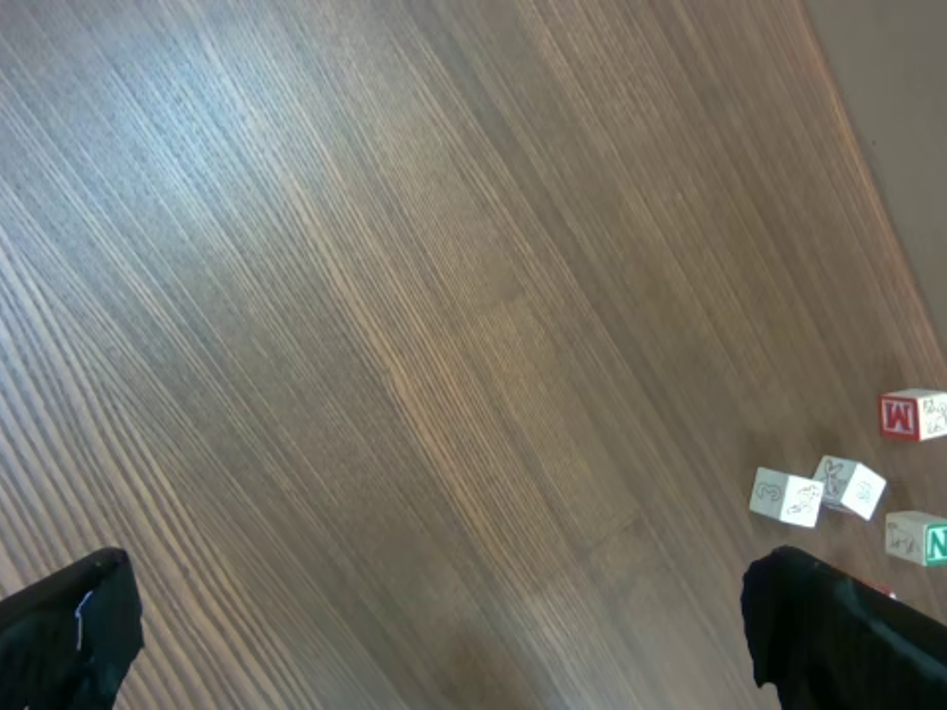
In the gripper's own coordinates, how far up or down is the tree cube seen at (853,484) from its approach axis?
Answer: It's 19.1 cm down in the gripper's frame.
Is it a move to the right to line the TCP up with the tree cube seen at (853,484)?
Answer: Yes.
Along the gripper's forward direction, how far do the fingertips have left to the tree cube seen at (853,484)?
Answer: 27.3 cm in the pointing direction.
